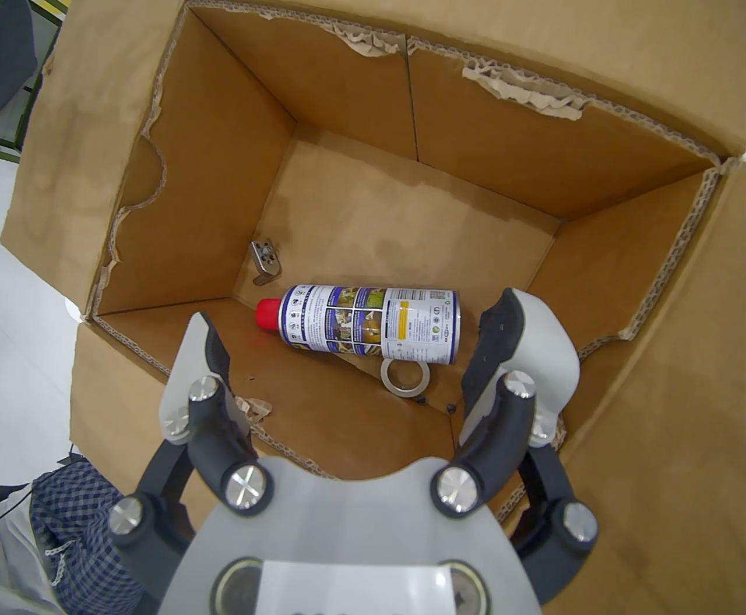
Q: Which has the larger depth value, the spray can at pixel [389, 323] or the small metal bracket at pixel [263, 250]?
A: The small metal bracket.
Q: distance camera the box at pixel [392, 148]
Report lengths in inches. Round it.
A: 10 in.
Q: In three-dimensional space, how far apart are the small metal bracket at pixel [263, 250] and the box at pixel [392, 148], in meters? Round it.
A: 0.17 m.
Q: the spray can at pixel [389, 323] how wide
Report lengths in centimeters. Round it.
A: 6 cm.
